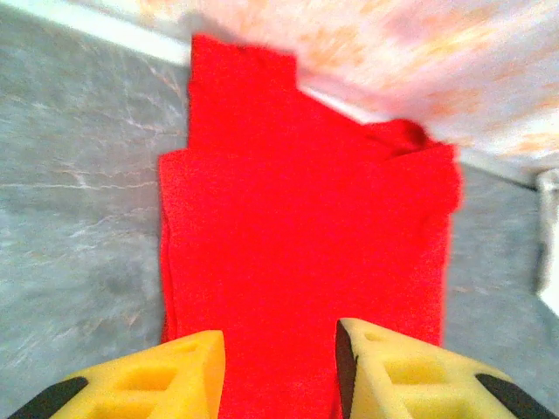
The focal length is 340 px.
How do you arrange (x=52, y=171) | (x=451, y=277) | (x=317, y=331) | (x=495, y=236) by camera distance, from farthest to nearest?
(x=495, y=236), (x=451, y=277), (x=317, y=331), (x=52, y=171)

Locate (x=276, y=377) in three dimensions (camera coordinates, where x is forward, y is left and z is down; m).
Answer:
(0.246, -0.001, 0.120)

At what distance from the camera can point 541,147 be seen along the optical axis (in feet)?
1.309

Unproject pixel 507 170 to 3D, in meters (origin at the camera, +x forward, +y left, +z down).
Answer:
(0.424, -0.290, -0.049)

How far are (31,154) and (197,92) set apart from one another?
11.9cm

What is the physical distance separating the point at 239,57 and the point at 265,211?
0.420ft

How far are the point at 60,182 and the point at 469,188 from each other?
387 millimetres

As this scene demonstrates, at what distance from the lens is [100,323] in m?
0.212

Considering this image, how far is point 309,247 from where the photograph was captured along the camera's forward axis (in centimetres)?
27.6

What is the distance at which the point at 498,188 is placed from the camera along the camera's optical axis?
15.71 inches

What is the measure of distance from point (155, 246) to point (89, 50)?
0.478 feet

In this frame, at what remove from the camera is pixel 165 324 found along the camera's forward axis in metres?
0.226

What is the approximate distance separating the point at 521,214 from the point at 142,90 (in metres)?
0.433

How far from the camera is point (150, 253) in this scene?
23.1 centimetres

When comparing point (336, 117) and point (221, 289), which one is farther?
point (336, 117)

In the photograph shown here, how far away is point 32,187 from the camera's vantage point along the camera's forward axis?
21.0cm

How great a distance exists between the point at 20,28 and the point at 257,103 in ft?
0.543

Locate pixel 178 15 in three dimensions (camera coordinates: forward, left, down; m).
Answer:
(0.260, 0.074, -0.149)

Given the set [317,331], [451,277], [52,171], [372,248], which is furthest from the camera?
[451,277]

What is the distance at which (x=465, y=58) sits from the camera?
0.275 meters

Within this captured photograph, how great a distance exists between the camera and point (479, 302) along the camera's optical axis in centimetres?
35.2

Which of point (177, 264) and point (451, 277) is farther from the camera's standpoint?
point (451, 277)

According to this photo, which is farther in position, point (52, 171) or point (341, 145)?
point (341, 145)
